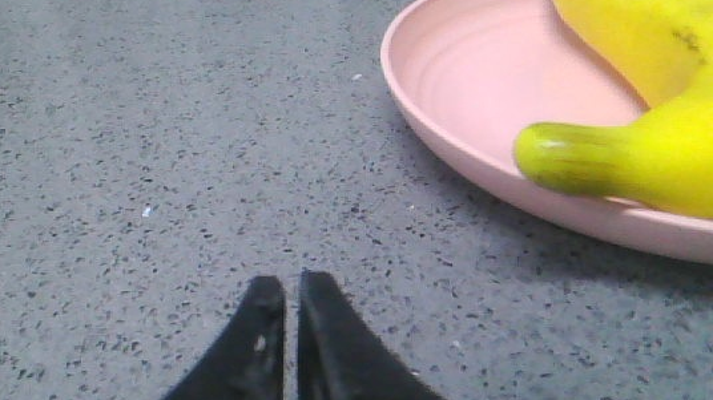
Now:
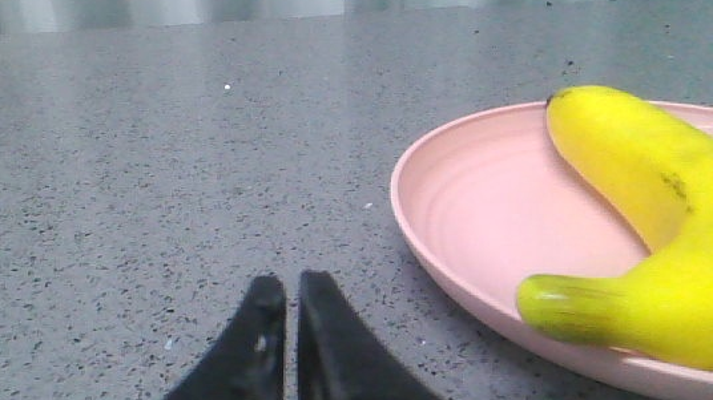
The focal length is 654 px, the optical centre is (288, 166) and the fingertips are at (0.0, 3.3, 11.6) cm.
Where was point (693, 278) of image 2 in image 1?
[705, 125]
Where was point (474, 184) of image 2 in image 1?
[469, 51]
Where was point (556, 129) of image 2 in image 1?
out of view
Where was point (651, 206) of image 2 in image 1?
[658, 64]
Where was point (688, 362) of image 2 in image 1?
[689, 211]
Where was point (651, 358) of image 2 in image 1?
[651, 208]
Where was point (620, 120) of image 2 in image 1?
out of view
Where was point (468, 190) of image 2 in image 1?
[464, 57]
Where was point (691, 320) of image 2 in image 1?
[697, 167]
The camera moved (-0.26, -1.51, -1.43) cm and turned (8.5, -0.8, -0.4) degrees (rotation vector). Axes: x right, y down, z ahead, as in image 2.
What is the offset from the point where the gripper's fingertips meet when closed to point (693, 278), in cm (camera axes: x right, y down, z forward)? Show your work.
Same point in image 1: (705, 125)
Lens distortion: small
Corrected for the turn = (705, 125) rotated by (-8.5, 0.8, 0.4) degrees = (719, 225)
Parallax in y = 225 - 278 = -53 px
Pixels from centre = 225 - 166 = 59 px
Depth = (focal length × move down - pixels from centre × move ahead) / parallax = (654 × (-1.51) - 59 × (-1.43)) / (-53) = (-987.54 - (-84.37)) / (-53) = -903.17 / (-53) = 17.0 cm
Right of the camera = (x - centre x) × depth / focal length = (693 - 288) × 17.0 / 654 = 10.5 cm
Down from the camera = (y - centre y) × depth / focal length = (278 - 166) × 17.0 / 654 = 2.9 cm
From the fingertips = (right, down, depth) - fingertips = (10.5, 2.9, 17.0) - (0.0, 3.3, 11.6) = (10.5, -0.4, 5.4) cm
If I closed now, would that point be between the fingertips? no
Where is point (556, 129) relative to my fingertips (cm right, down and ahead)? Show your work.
Same point in image 1: out of view, so can't triangulate
Depth by eye ≈ 30.7 cm
Right of the camera = (x - centre x) × depth / focal length = (556 - 288) × 30.7 / 654 = 12.6 cm
Down from the camera = (y - centre y) × depth / focal length = (129 - 166) × 30.7 / 654 = -1.7 cm
From the fingertips = (right, down, depth) - fingertips = (12.6, -1.7, 30.7) - (0.0, 3.3, 11.6) = (12.6, -5.0, 19.1) cm
If I closed now, would that point be between the fingertips? no
